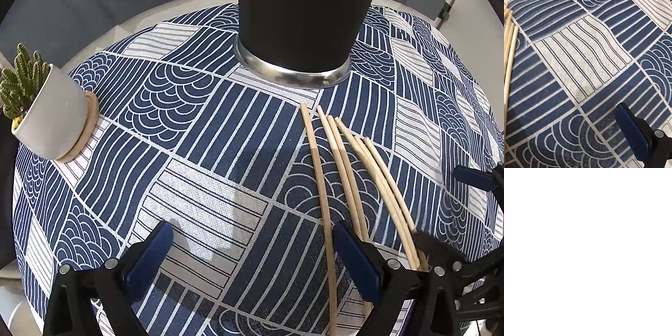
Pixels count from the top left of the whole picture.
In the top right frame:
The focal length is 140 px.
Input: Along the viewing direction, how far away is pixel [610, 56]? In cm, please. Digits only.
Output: 13.6
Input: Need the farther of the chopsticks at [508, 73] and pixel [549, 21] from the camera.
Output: pixel [549, 21]
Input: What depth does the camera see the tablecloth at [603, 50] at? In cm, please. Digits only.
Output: 13.7
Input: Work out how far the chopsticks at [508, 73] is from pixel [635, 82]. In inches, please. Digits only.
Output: 4.8
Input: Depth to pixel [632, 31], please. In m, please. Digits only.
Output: 0.149
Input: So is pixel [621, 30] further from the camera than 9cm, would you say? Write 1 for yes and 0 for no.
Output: 1
